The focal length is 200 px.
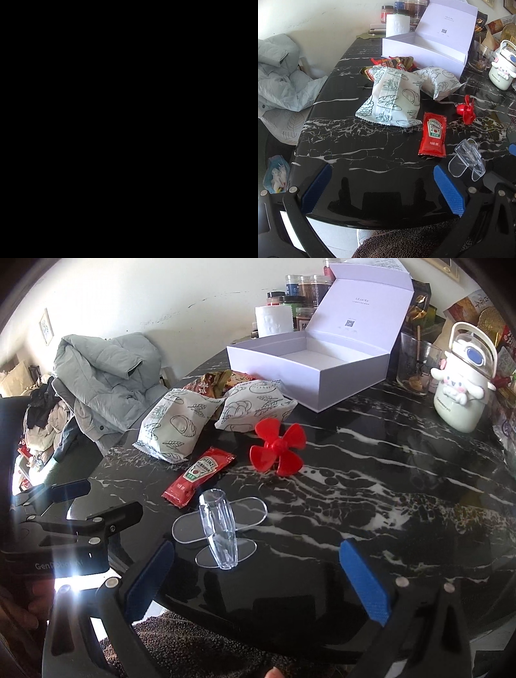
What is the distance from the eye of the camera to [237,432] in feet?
0.748

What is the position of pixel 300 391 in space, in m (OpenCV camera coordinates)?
(0.059, -0.117, 0.237)

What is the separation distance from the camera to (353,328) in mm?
290

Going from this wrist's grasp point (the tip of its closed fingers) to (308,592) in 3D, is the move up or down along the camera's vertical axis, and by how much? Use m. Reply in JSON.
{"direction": "down", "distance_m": 0.039}

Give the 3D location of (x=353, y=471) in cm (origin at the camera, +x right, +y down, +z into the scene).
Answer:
(9.3, -1.0, 17.3)

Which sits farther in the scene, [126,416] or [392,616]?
[126,416]

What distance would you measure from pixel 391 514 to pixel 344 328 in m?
0.402

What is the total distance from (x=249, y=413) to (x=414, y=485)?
0.185 metres

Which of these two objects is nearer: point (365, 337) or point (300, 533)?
point (300, 533)

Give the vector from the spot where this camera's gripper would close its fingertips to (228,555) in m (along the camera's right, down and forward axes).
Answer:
(-0.020, 0.014, 0.000)

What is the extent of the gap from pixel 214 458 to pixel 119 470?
0.144m

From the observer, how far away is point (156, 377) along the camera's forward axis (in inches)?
30.94

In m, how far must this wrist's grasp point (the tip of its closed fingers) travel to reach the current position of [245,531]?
0.025

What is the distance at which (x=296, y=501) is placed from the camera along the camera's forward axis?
16.2 cm

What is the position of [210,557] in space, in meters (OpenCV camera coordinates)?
(-0.036, 0.058, 0.142)

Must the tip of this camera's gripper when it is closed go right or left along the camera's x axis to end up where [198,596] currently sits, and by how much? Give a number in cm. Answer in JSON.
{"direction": "left", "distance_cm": 4.3}

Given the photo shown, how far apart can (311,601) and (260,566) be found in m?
0.045

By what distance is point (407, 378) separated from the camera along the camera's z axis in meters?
0.253

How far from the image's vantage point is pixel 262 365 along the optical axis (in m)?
0.267

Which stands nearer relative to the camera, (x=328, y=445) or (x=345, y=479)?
(x=345, y=479)

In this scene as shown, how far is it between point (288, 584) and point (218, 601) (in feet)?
0.169

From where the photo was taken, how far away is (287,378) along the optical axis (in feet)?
0.792

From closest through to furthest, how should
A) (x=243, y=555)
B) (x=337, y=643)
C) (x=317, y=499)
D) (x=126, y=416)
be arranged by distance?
1. (x=337, y=643)
2. (x=243, y=555)
3. (x=317, y=499)
4. (x=126, y=416)

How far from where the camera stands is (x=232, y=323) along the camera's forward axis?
0.578m

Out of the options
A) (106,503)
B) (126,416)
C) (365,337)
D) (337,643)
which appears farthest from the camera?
(126,416)

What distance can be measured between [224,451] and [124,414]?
0.636m

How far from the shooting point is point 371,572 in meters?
0.071
